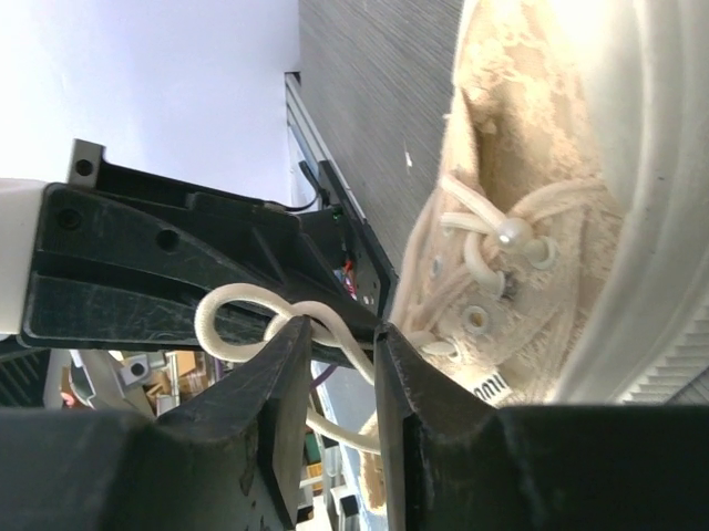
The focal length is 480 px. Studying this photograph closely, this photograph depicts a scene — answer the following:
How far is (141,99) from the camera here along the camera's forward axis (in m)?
0.62

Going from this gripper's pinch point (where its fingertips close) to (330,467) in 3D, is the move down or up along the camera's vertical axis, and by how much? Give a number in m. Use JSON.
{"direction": "down", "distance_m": 0.334}

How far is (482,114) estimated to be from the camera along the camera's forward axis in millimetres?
151

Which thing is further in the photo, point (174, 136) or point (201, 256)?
point (174, 136)

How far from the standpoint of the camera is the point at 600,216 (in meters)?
0.11

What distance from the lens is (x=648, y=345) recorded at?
0.397 feet

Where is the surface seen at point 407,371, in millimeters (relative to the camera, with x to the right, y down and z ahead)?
(11, 22, 98)

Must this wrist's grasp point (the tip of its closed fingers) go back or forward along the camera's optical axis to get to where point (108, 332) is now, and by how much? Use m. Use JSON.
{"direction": "forward", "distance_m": 0.019}

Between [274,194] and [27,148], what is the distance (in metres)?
0.34

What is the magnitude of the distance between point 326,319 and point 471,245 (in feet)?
0.16

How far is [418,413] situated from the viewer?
0.07 meters

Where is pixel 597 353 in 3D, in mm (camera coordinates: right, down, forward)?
(63, 23, 123)

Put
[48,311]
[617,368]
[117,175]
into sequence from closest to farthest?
[617,368]
[48,311]
[117,175]

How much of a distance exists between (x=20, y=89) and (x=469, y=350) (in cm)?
64.7

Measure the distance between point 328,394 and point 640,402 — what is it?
0.69m

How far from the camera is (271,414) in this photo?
0.256 feet

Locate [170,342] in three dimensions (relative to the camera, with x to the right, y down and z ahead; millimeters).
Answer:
(-67, 28, 173)

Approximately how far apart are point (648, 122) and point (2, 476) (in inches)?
4.22

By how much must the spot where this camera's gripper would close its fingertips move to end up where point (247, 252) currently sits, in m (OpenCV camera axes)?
(-0.040, -0.025, 0.047)

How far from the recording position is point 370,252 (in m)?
0.42

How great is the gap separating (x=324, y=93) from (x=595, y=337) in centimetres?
42.9

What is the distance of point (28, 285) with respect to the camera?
0.530ft

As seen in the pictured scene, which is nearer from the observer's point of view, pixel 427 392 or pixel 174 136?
pixel 427 392

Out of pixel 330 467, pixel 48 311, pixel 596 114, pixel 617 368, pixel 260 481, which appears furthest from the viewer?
pixel 330 467

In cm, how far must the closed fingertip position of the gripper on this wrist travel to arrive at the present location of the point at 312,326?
0.9

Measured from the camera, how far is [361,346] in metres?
0.15

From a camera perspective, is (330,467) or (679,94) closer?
(679,94)
